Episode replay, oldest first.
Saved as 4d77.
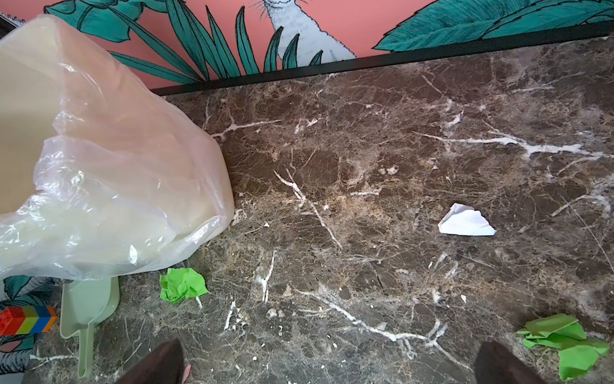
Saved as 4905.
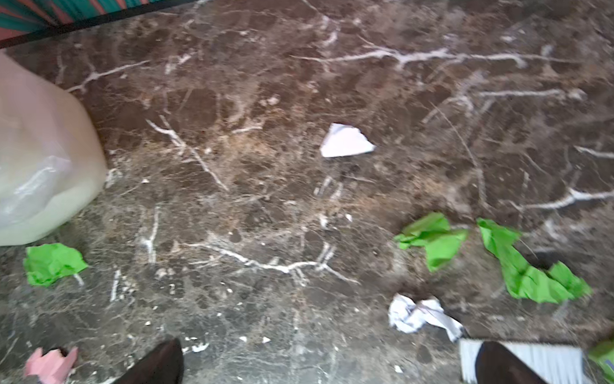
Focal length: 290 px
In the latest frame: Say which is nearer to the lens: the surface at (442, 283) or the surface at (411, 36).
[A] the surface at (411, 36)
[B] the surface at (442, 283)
[B]
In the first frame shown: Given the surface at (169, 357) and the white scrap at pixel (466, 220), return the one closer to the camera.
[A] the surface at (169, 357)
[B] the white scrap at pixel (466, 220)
[A]
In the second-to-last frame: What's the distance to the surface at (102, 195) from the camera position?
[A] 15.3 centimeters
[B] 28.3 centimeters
[B]
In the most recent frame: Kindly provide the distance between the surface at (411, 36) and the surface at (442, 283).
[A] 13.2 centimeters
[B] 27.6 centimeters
[B]
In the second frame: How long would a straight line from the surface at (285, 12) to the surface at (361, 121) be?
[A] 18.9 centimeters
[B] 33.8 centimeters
[A]
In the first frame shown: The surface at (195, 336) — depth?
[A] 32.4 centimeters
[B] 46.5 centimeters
[B]
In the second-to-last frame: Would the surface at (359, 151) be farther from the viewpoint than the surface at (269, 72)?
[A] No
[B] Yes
[A]
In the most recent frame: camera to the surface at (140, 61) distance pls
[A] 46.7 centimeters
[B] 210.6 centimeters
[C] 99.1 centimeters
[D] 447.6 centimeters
[A]
